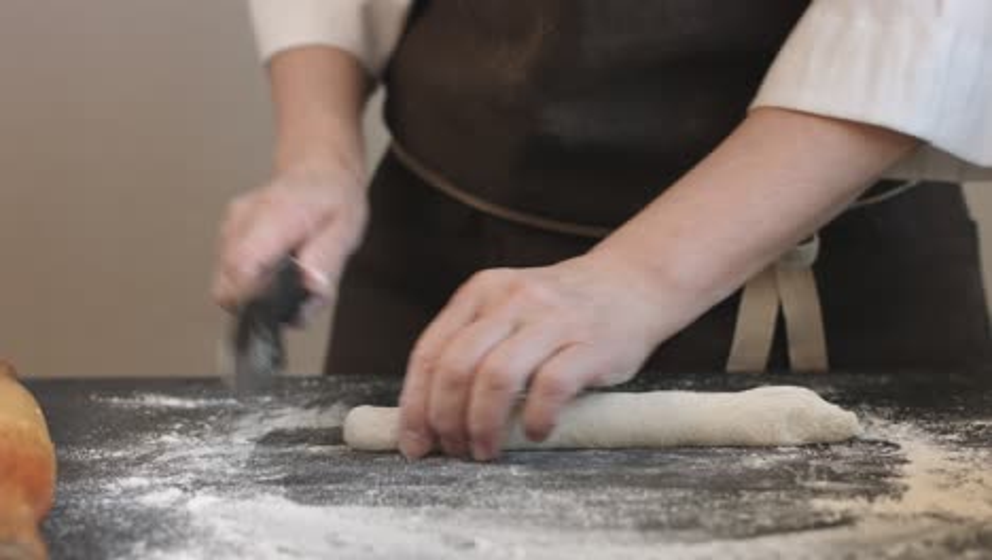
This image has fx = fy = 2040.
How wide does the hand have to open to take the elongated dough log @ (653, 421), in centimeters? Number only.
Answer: 3.4
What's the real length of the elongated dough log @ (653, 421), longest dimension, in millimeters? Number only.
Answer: 310
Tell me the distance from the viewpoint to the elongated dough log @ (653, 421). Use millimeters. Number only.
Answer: 1244
